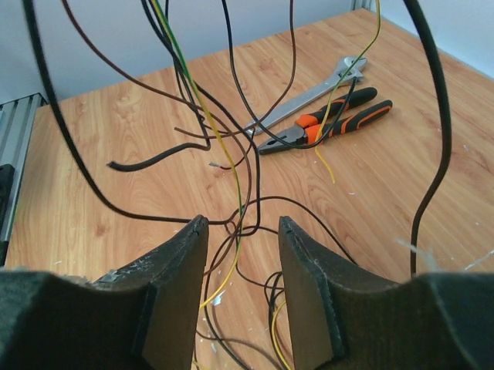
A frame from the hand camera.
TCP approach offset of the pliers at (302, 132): 230 mm.
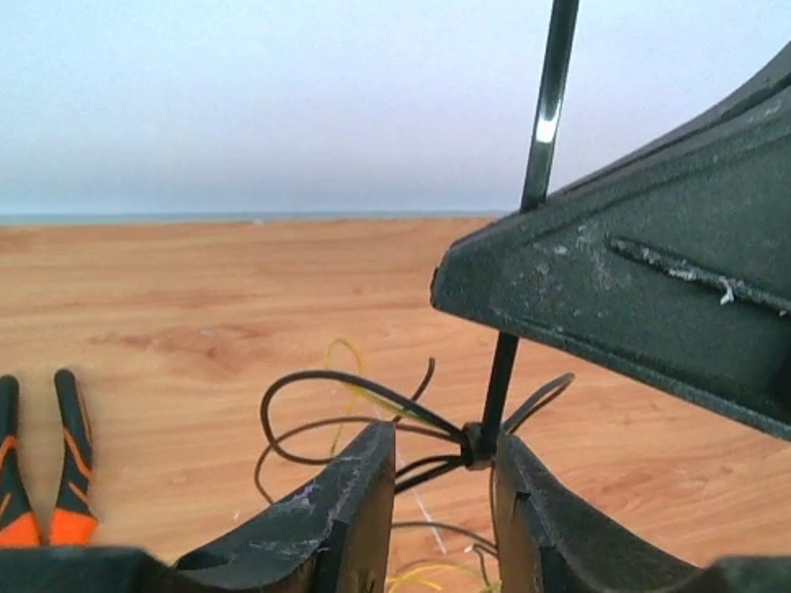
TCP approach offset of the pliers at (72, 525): 85 mm.
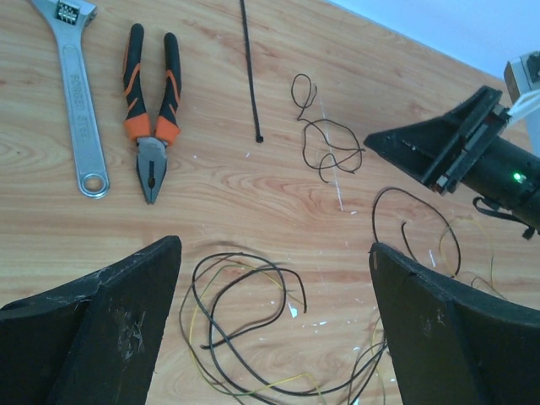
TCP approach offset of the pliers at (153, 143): 179 mm.
